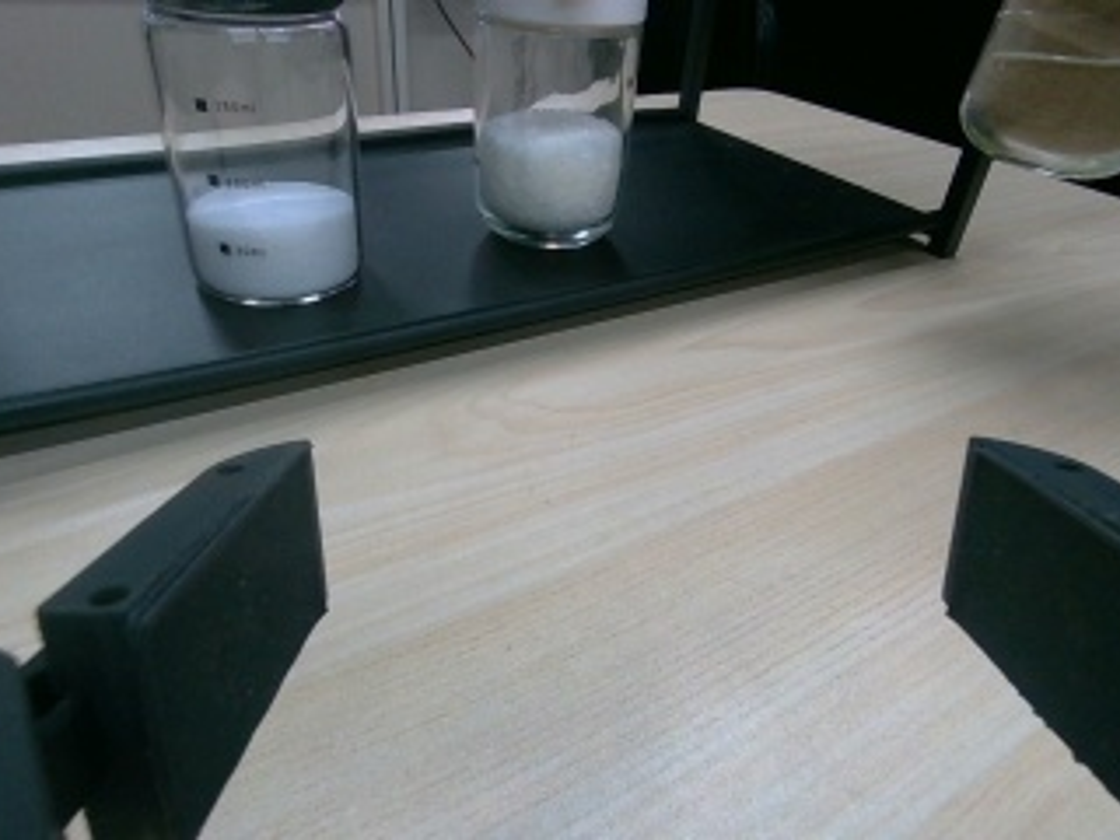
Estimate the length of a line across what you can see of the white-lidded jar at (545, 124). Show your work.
Real size ≈ 5.5 cm
Edges: (477, 124), (628, 124)
Apparent size = 628 - 477 = 151 px
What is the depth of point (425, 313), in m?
0.253
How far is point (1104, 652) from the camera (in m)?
0.070
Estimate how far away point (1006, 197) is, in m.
0.437
